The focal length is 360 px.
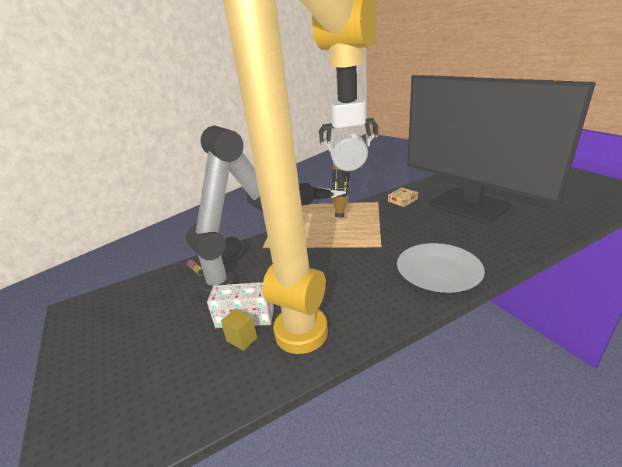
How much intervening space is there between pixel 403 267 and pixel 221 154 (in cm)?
53.3

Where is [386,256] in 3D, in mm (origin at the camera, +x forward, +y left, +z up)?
(1002, -211, -65)

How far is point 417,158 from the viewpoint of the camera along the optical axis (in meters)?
1.29

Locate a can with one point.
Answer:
(349, 152)

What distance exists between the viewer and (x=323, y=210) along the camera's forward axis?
50.37 inches

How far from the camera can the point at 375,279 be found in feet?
3.01

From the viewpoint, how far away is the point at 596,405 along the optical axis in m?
1.44

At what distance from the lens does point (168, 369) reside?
0.73m

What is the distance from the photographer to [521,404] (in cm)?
147.1

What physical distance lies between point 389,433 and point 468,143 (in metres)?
1.14

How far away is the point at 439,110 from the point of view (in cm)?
115.3

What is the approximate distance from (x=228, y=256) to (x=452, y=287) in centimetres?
61.1

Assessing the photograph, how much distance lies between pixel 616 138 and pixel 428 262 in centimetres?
90.5

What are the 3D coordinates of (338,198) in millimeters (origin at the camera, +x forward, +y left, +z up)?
(1084, -84, 108)

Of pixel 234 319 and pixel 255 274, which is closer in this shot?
pixel 234 319

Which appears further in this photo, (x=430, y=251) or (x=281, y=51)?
(x=430, y=251)

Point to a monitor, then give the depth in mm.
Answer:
(496, 138), 1048 mm

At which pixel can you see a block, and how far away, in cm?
[239, 329], 72.5 cm

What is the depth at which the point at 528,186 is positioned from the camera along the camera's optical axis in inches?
40.64

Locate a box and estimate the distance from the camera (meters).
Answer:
[403, 197], 1.248 meters

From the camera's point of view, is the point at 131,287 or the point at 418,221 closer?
the point at 131,287
